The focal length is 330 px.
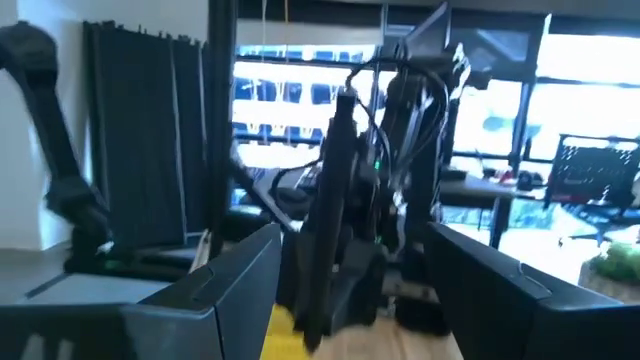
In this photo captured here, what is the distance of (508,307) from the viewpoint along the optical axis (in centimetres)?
6.5

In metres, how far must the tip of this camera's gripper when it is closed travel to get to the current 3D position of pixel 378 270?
0.131

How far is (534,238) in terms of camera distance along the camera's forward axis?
130.27 inches

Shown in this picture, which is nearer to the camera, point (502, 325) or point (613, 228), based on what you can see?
point (502, 325)

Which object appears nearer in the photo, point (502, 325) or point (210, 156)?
point (502, 325)

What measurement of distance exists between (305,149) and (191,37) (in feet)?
4.846

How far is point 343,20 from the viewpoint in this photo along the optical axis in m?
3.102

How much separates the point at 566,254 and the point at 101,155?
4.095 metres

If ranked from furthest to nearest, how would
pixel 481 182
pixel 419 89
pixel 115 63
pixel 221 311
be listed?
pixel 115 63 → pixel 481 182 → pixel 419 89 → pixel 221 311

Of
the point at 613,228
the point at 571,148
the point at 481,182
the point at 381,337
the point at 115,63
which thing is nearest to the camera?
the point at 381,337

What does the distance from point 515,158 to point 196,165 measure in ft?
10.504

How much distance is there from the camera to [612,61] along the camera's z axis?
317.6cm

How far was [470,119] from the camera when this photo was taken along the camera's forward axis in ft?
11.204

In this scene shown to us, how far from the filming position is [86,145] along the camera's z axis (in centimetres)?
248.5

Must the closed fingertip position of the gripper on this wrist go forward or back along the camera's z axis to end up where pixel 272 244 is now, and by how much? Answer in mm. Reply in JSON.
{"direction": "back", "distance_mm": 19}

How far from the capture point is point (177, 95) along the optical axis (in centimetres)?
271.3

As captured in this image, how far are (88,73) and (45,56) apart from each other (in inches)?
96.80

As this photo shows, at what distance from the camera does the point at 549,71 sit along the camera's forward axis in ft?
10.672

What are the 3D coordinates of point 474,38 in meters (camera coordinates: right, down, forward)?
(1.485, -1.423, 3.240)

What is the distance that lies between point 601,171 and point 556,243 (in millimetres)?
1601

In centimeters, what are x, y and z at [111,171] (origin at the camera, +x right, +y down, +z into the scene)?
(-164.4, -6.7, 246.3)

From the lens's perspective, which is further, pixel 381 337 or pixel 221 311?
pixel 381 337

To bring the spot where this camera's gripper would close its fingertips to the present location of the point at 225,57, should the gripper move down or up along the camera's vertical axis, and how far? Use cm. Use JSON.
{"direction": "up", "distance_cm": 20.6}

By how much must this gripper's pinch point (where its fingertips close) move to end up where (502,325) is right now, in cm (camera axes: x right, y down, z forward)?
(2.6, 1.2, -4.3)

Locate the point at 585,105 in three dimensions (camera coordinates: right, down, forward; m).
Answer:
(2.637, -0.761, 3.276)

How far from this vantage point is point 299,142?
11.375ft

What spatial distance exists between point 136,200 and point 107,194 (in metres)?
0.200
